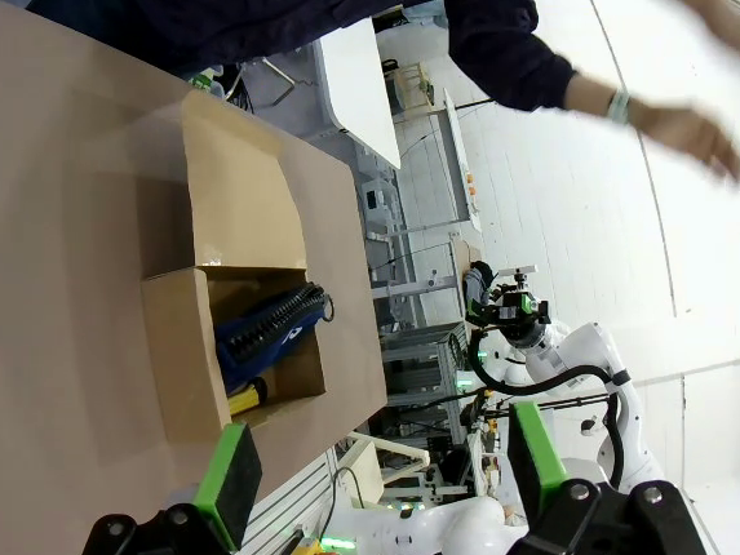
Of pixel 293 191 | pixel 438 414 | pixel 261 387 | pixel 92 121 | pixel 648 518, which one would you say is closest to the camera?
pixel 648 518

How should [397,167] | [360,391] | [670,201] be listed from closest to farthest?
1. [360,391]
2. [397,167]
3. [670,201]

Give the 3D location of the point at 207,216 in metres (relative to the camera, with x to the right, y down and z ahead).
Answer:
(-0.173, -0.066, 0.473)

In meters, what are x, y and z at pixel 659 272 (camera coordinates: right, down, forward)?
(2.549, -0.055, 3.578)

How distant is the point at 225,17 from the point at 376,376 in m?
0.818

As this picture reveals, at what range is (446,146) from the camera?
3608mm

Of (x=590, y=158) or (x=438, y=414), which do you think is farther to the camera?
(x=590, y=158)

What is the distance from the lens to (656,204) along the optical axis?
140.56 inches

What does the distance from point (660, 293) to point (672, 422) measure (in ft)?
3.855

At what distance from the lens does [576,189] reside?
12.651ft

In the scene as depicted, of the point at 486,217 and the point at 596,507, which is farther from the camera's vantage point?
the point at 486,217

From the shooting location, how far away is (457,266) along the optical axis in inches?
94.78

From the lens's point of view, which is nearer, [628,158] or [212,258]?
[212,258]

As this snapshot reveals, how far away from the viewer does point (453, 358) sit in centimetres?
264.2

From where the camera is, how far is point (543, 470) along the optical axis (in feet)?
0.365

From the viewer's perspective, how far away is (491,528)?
80.7 cm

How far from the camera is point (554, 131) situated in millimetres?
3907

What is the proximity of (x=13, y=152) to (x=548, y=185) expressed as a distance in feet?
13.664

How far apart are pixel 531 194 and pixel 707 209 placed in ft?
5.484

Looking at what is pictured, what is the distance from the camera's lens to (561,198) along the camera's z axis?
391.3 cm

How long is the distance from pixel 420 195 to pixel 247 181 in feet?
12.250

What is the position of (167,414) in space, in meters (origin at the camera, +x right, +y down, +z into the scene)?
(-0.222, 0.149, 0.462)

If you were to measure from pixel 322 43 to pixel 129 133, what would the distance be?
79.7 centimetres
